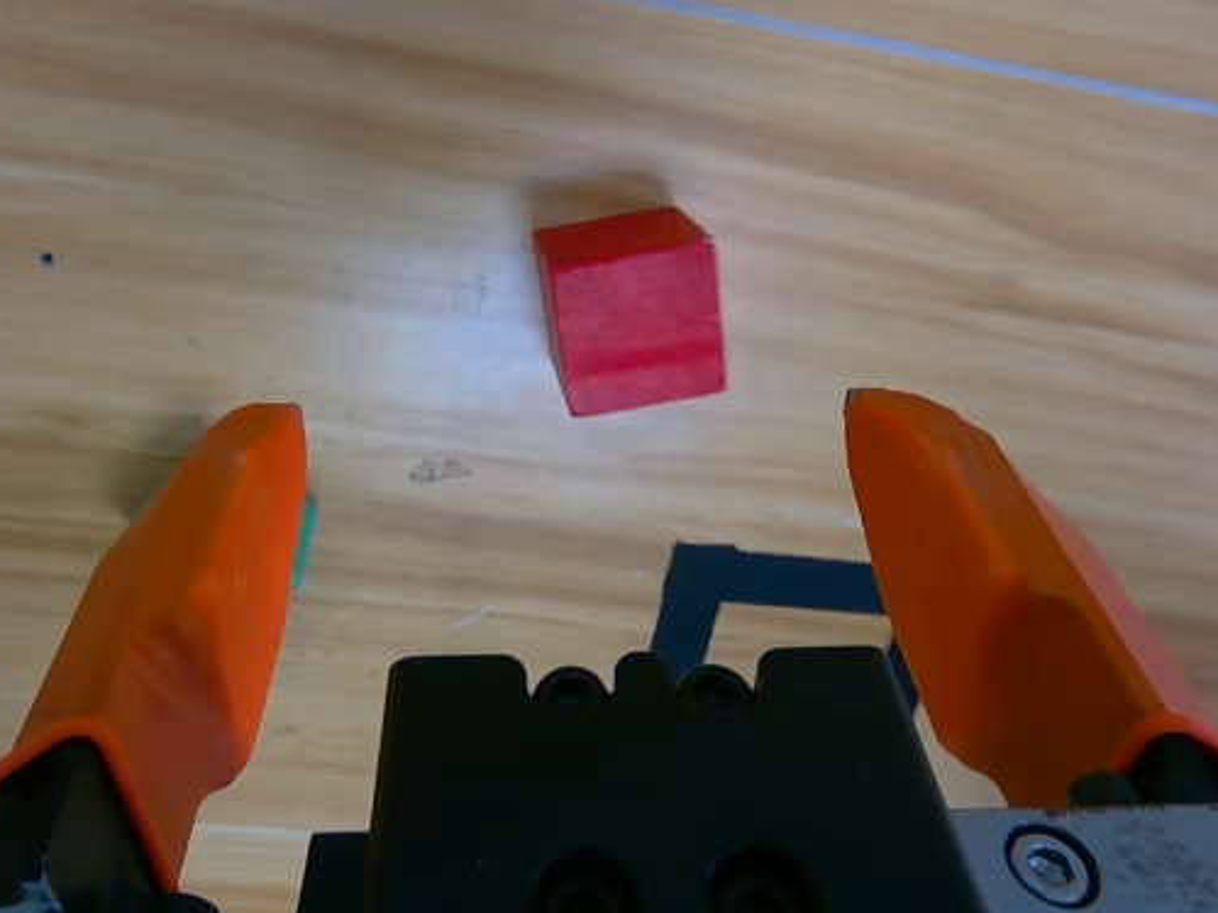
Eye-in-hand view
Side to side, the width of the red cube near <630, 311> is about 4.2 centimeters.
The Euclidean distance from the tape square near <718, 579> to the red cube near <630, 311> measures 11.7 centimeters.
